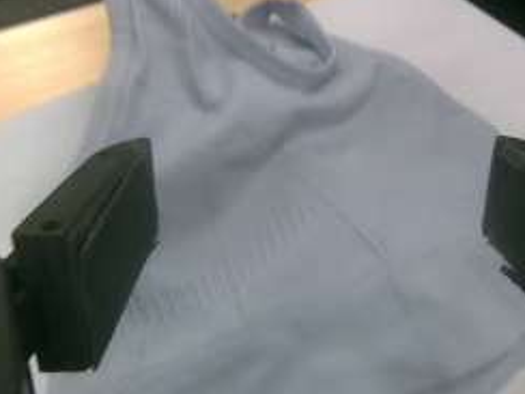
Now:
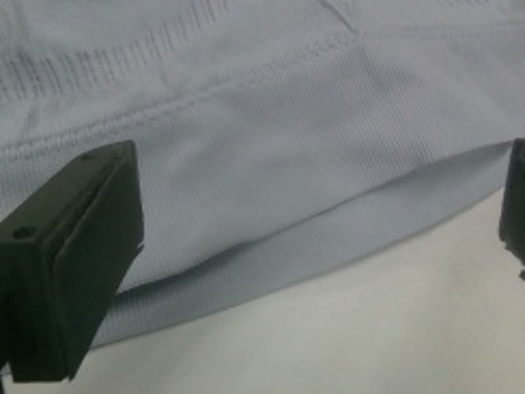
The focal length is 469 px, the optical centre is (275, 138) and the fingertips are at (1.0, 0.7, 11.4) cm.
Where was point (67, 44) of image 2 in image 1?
[167, 281]
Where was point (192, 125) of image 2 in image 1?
[261, 350]
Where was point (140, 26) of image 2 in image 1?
[221, 261]
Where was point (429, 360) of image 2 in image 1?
out of view
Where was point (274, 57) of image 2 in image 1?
[323, 287]
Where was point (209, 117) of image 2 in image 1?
[274, 342]
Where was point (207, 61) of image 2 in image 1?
[273, 292]
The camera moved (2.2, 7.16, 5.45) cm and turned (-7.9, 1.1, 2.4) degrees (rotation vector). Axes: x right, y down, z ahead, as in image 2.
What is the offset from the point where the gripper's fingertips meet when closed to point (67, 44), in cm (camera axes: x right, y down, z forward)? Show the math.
Match in image 1: (167, 281)
Lens distortion: small
Without the rotation = (167, 281) rotated by (7.9, -1.1, -2.4) degrees = (166, 218)
Disparity in y = 218 - 44 = 174 px
Pixels from centre = 218 - 138 = 80 px
Depth = (focal length * move down - pixels from centre * move ahead) / disparity = (469 * 7.16 - 80 * 5.45) / 174 = (3358.04 - 436) / 174 = 2922.04 / 174 = 16.8 cm
Right of the camera = (x - centre x) * depth / focal length = (67 - 275) * 16.8 / 469 = -7.5 cm
Down from the camera = (y - centre y) * depth / focal length = (44 - 138) * 16.8 / 469 = -3.4 cm
Offset = (right, down, depth) - fingertips = (-7.5, -3.4, 16.8) - (1.0, 0.7, 11.4) = (-8.5, -4.1, 5.4) cm
Would closing now pinch that exact spot? no
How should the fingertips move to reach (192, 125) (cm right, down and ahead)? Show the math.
Match in image 1: (261, 350)
Lens distortion: small
Without the rotation = (261, 350) rotated by (7.9, -1.1, -2.4) degrees = (260, 277)
Disparity in y = 277 - 125 = 152 px
Pixels from centre = 277 - 138 = 139 px
Depth = (focal length * move down - pixels from centre * move ahead) / disparity = (469 * 7.16 - 139 * 5.45) / 152 = (3358.04 - 757.55) / 152 = 2600.49 / 152 = 17.1 cm
Right of the camera = (x - centre x) * depth / focal length = (192 - 275) * 17.1 / 469 = -3.0 cm
Down from the camera = (y - centre y) * depth / focal length = (125 - 138) * 17.1 / 469 = -0.5 cm
Offset = (right, down, depth) - fingertips = (-3.0, -0.5, 17.1) - (1.0, 0.7, 11.4) = (-4.0, -1.2, 5.7) cm
Would closing now pinch that exact spot? no
